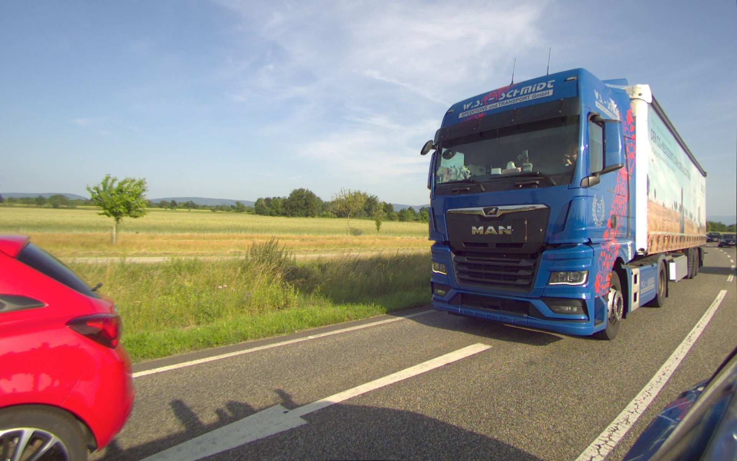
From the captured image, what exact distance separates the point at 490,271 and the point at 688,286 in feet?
29.6

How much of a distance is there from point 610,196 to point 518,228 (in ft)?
4.23

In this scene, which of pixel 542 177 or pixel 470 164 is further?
pixel 470 164

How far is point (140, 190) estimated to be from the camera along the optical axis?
2397cm

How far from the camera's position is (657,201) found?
6.87 m

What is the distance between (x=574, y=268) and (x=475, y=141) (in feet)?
10.4

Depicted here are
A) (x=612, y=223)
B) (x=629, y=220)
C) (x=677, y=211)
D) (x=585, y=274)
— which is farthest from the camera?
(x=677, y=211)

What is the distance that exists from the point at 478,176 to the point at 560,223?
132 cm

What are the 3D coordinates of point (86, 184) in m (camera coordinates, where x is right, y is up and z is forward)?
(-16.55, 2.39, 22.77)

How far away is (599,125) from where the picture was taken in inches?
197

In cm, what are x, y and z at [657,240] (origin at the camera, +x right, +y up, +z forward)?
(535, -25, 694)

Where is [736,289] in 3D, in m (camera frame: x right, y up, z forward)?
(10.04, -1.63, 10.26)

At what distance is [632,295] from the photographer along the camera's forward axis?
591cm

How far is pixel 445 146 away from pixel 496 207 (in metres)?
1.52

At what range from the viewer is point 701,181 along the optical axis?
13485mm

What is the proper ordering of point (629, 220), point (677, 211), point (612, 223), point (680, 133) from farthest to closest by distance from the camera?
point (680, 133), point (677, 211), point (629, 220), point (612, 223)

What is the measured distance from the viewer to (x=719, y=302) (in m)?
8.26

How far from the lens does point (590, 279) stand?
4.71 meters

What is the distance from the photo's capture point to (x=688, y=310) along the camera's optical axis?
7.38 m

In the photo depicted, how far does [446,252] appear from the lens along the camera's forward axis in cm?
600

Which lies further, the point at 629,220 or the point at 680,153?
the point at 680,153

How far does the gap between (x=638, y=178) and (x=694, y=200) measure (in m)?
7.08
